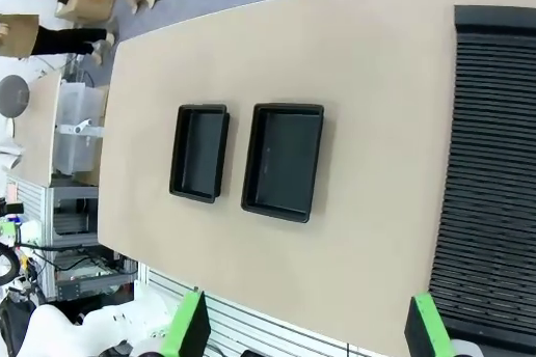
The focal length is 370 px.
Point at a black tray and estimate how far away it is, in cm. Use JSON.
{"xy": [285, 141], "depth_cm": 64.0}
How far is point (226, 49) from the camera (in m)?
0.712
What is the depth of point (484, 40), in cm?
43.8
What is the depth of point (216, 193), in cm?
69.9
